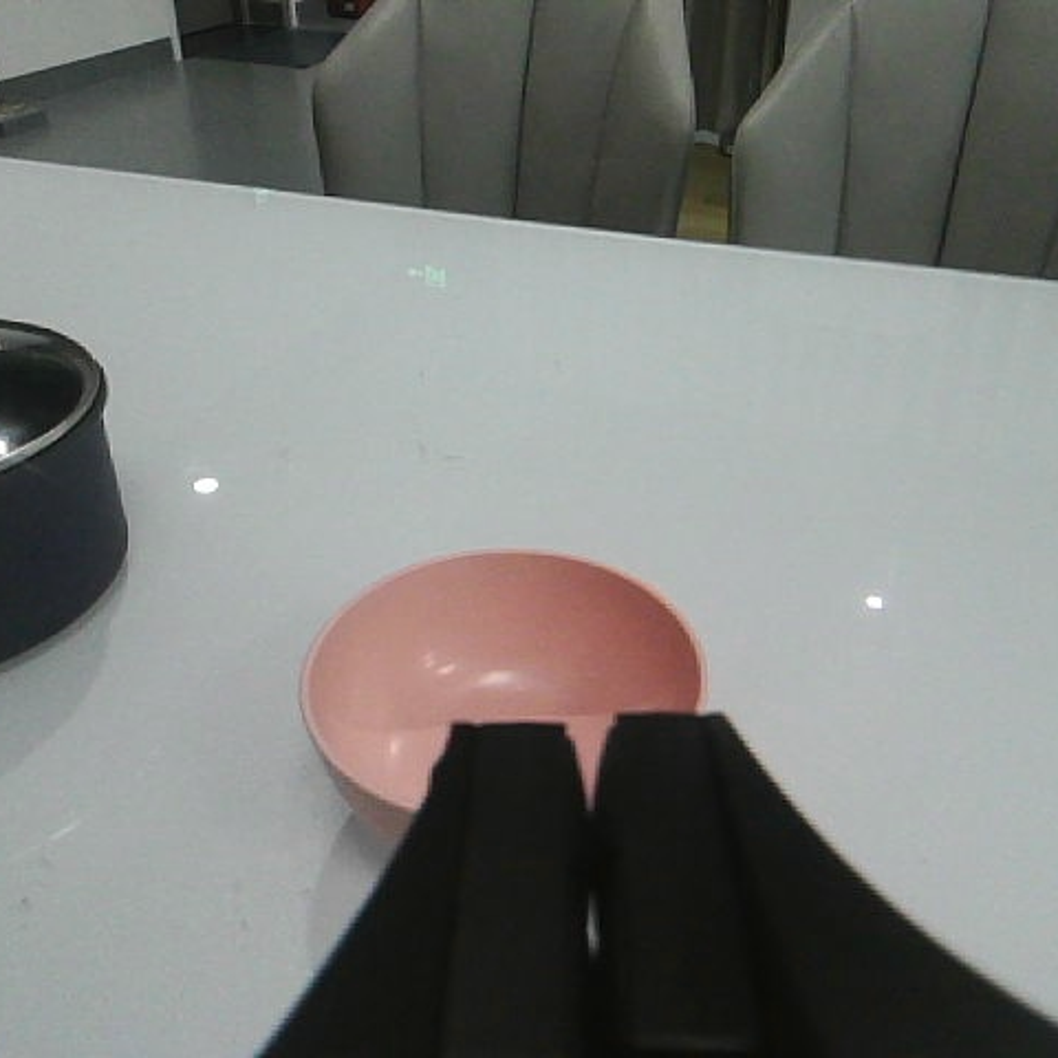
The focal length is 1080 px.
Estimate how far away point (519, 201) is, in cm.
139.9
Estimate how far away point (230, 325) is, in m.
0.733
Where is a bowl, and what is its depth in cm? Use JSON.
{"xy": [486, 638], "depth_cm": 41.1}
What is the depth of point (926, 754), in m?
0.408
